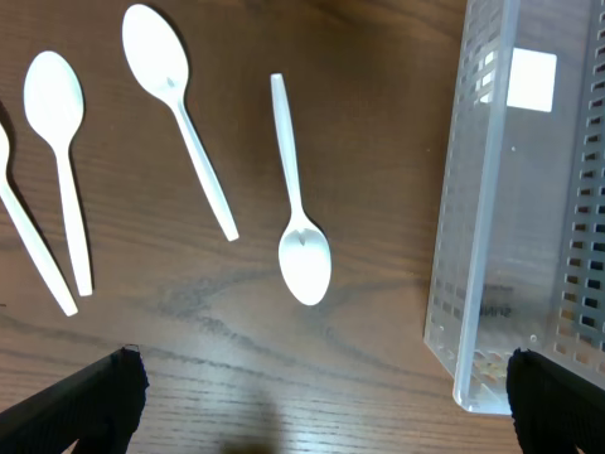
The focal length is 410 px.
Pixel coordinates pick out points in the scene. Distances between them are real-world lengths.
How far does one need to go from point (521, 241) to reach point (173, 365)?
28.1 cm

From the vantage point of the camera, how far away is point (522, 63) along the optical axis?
0.308m

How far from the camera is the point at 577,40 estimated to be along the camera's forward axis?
12.24 inches

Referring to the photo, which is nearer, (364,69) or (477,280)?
(477,280)

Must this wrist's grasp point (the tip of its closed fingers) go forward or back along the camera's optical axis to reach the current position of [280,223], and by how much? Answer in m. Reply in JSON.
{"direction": "forward", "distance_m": 0.207}

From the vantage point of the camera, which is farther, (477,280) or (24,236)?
(24,236)

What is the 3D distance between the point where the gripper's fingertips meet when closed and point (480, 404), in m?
0.175

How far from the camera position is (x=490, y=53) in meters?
0.251

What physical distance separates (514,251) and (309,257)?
0.163 metres

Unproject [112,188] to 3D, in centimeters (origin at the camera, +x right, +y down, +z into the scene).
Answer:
(-13.2, -2.7, 29.2)

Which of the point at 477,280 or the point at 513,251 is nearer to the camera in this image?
the point at 477,280

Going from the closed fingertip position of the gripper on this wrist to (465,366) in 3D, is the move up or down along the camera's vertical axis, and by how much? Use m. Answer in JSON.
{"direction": "down", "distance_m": 0.044}

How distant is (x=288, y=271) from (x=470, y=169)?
0.474 ft

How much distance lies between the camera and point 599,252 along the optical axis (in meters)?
0.279

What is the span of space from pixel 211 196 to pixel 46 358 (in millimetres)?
162

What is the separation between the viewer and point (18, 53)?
0.929ft

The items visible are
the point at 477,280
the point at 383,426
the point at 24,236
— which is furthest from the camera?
the point at 383,426

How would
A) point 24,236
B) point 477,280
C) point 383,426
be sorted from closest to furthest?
1. point 477,280
2. point 24,236
3. point 383,426

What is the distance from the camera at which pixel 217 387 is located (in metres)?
0.303

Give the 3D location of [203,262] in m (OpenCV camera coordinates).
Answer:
(-0.071, 0.026, 0.299)

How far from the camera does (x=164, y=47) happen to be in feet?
0.932

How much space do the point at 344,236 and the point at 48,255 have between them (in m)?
0.208

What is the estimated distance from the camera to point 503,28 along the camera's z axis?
0.717 feet

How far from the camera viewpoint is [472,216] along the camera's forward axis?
241 mm

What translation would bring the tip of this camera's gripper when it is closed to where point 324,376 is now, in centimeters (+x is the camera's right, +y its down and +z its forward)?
(1.3, 7.9, 21.4)

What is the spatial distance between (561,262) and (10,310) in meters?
0.409

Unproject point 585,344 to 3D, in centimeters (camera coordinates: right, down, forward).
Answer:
(20.3, 8.5, 28.1)
